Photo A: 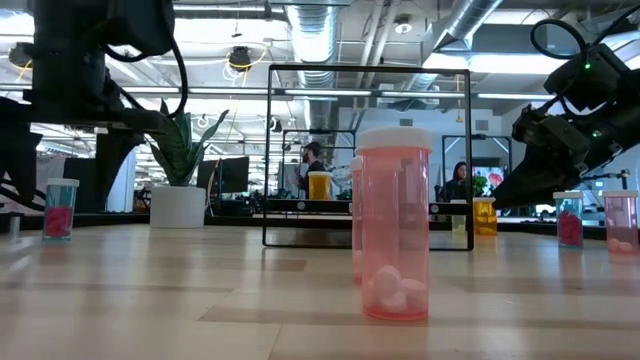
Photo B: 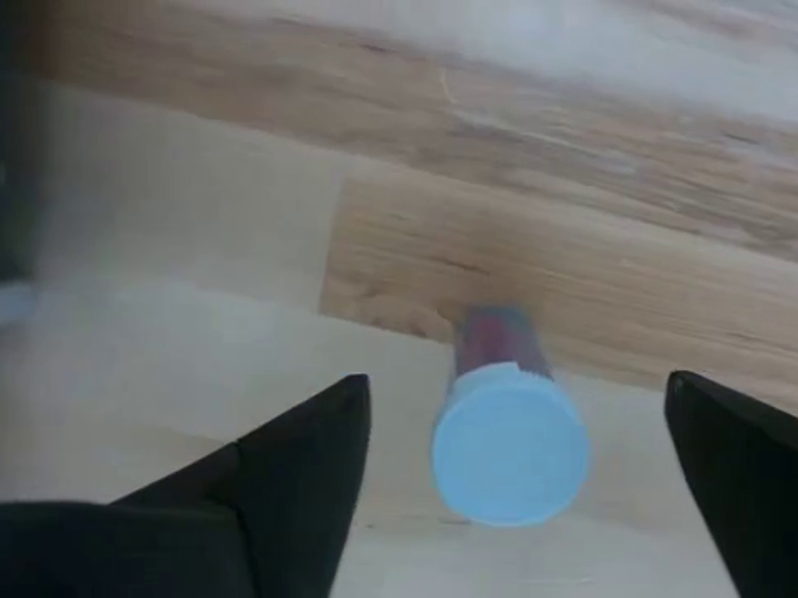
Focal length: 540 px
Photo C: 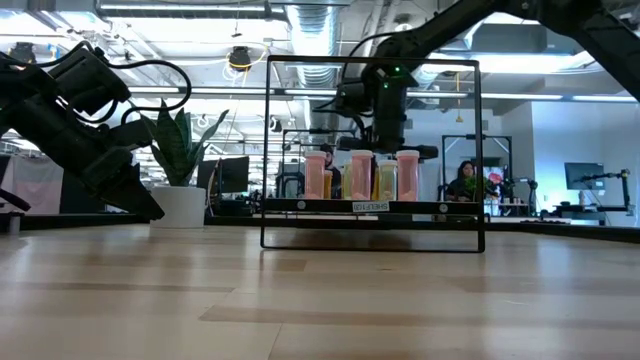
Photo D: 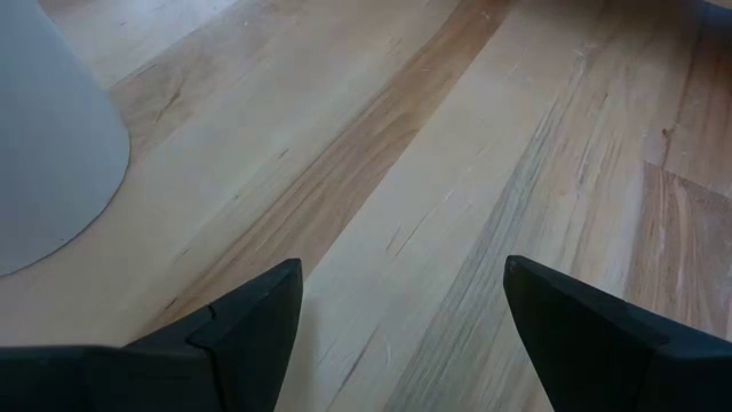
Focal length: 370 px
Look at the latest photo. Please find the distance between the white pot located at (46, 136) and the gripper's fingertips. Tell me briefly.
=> 4.4 in in a straight line.
